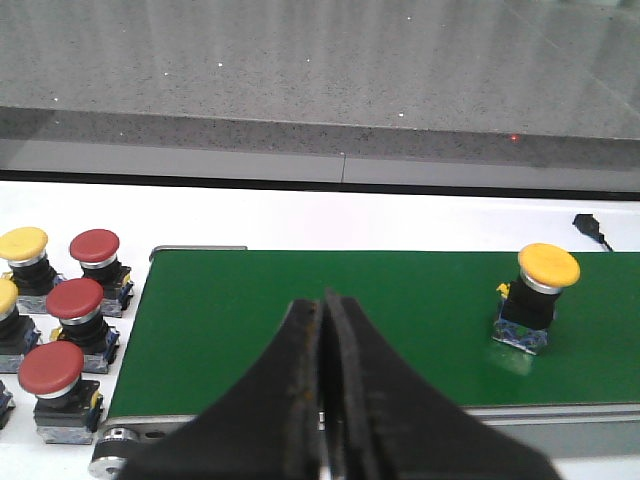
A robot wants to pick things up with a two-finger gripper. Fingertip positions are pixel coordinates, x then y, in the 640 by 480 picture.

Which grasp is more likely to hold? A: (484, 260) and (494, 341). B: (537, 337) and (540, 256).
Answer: B

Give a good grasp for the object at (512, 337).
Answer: [[491, 282], [580, 303]]

